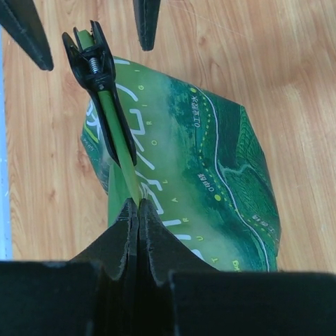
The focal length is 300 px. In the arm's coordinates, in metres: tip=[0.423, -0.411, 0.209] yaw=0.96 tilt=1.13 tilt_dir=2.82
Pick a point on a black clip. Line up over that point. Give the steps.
Black clip: pixel (89, 59)
Spot straight below the gripper: (165, 208)
Offset right in the picture ~ -0.022 m
Offset up in the picture ~ 0.076 m
Picture right, in the arm's axes = (cos(yaw), sin(yaw)) = (cos(0.96), sin(0.96)) = (0.574, 0.819)
Picture up, in the arm's axes = (-sin(yaw), cos(yaw)) = (-0.819, 0.574)
Move = offset right * picture right + offset up * picture up = -0.022 * (0.574, 0.819) + 0.076 * (-0.819, 0.574) = (-0.075, 0.026) m
New position = tip + move = (0.423, -0.411) + (-0.075, 0.026) = (0.348, -0.385) m
Length of the move = sqrt((-0.075)**2 + 0.026**2) = 0.079 m
Lined up already (within 0.02 m)? 0.079 >= 0.02, so no
